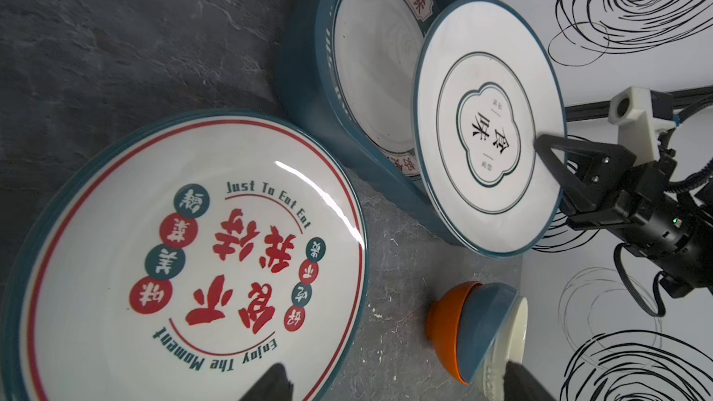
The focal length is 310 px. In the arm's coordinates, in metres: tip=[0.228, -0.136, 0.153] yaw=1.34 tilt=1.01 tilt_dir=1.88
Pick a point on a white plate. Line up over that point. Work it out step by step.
White plate: at (486, 100)
Going straight down, the gripper lands at: (197, 294)
Gap right in the image ≈ 0.187 m
Gap up in the image ≈ 0.127 m
Image right, in the arm's axes = (cos(yaw), sin(yaw)) = (cos(1.34), sin(1.34)) = (0.229, 0.973)
Image up, in the arm's axes = (-sin(yaw), cos(yaw)) = (-0.973, 0.229)
Move = gap right · image right + gap up · image up = 0.187 · (0.229, 0.973) + 0.127 · (-0.973, 0.229) = (-0.081, 0.211) m
Target = tip + move = (0.228, -0.136) + (-0.081, 0.211) = (0.147, 0.075) m
Length of the move = √((-0.081)² + 0.211²) = 0.226 m
Lined up to begin with (within 0.02 m)? 0.226 ≥ 0.02, so no
